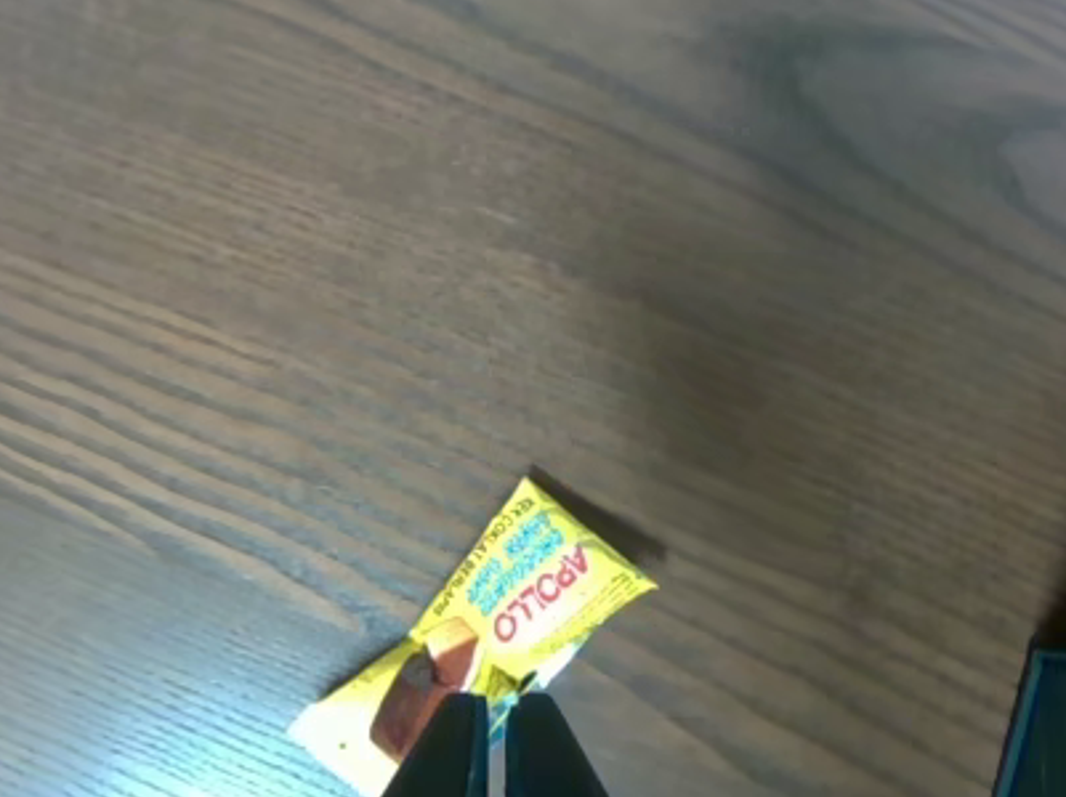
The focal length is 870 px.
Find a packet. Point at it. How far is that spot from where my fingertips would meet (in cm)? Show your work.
Where the fingertips would meet: at (484, 737), depth: about 9.5 cm
Packet: at (543, 577), depth: about 28.8 cm
Ahead = object depth - fingertip depth = 28.8 - 9.5 = 19.3 cm
Right of the fingertips: about 1.8 cm
Down from the fingertips: about 1.5 cm
Distance = sqrt(ahead^2 + right^2 + down^2) = sqrt(19.3^2 + 1.8^2 + 1.5^2) = 19.4 cm
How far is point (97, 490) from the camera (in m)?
0.295
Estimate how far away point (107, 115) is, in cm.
31.7
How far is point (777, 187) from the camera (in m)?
0.319
